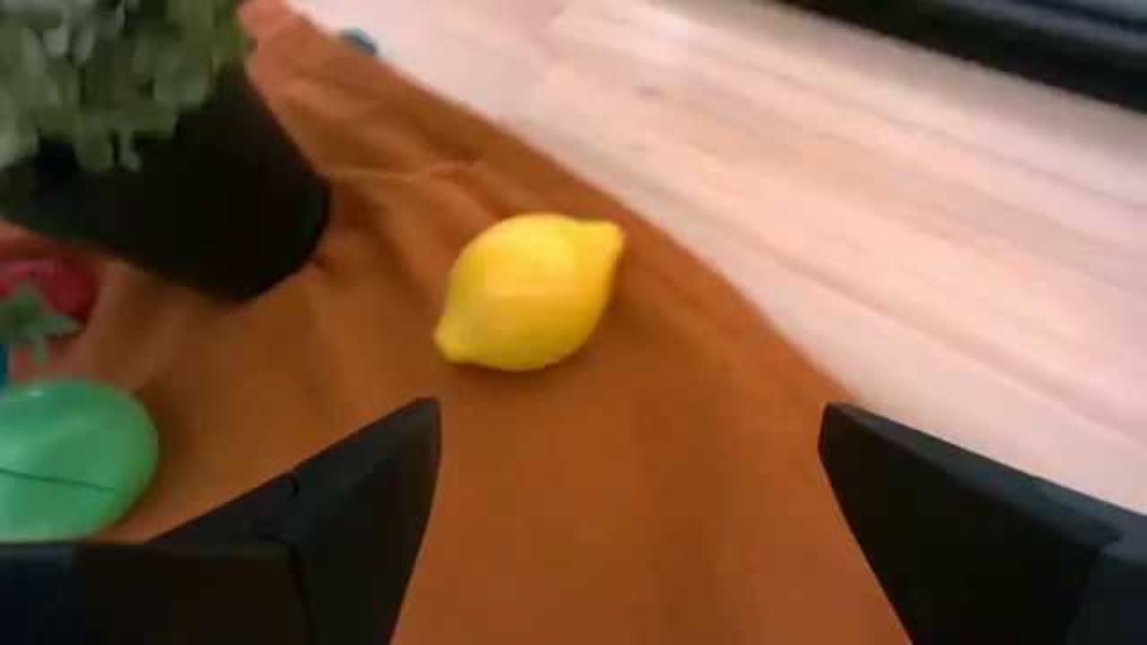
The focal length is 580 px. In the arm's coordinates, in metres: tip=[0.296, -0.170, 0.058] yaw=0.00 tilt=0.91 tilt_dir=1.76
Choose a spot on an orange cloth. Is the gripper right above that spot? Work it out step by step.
Orange cloth: at (638, 525)
Going straight down, the gripper lands at: (654, 497)
Gap right in the image ≈ -0.005 m
Gap up in the image ≈ -0.007 m
Image right, in the arm's axes = (cos(yaw), sin(yaw)) = (cos(0.00), sin(0.00)) = (1.000, 0.000)
Image up, in the arm's axes = (-sin(yaw), cos(yaw)) = (0.000, 1.000)
Move = gap right × image right + gap up × image up = -0.005 × (1.000, 0.000) + (-0.007) × (0.000, 1.000) = (-0.005, -0.007) m
New position = tip + move = (0.296, -0.170) + (-0.005, -0.007) = (0.291, -0.177) m
Distance to move = √((-0.005)² + (-0.007)²) = 0.009 m
Lined up (within 0.02 m)? 0.009 < 0.02, so yes
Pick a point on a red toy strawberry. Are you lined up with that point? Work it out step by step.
Red toy strawberry: at (58, 276)
Going straight down, the gripper lands at: (654, 497)
Gap right in the image ≈ -0.223 m
Gap up in the image ≈ 0.090 m
Image right, in the arm's axes = (cos(yaw), sin(yaw)) = (cos(0.00), sin(0.00)) = (1.000, 0.000)
Image up, in the arm's axes = (-sin(yaw), cos(yaw)) = (0.000, 1.000)
Move = gap right × image right + gap up × image up = -0.223 × (1.000, 0.000) + 0.090 × (0.000, 1.000) = (-0.223, 0.090) m
New position = tip + move = (0.296, -0.170) + (-0.223, 0.090) = (0.073, -0.080) m
Distance to move = √((-0.223)² + 0.090²) = 0.240 m
Lined up (within 0.02 m)? 0.240 ≥ 0.02, so no
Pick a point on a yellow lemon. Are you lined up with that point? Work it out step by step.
Yellow lemon: at (531, 276)
Going straight down, the gripper lands at: (654, 497)
Gap right in the image ≈ -0.027 m
Gap up in the image ≈ 0.054 m
Image right, in the arm's axes = (cos(yaw), sin(yaw)) = (cos(0.00), sin(0.00)) = (1.000, 0.000)
Image up, in the arm's axes = (-sin(yaw), cos(yaw)) = (0.000, 1.000)
Move = gap right × image right + gap up × image up = -0.027 × (1.000, 0.000) + 0.054 × (0.000, 1.000) = (-0.027, 0.054) m
New position = tip + move = (0.296, -0.170) + (-0.027, 0.054) = (0.269, -0.116) m
Distance to move = √((-0.027)² + 0.054²) = 0.060 m
Lined up (within 0.02 m)? 0.060 ≥ 0.02, so no
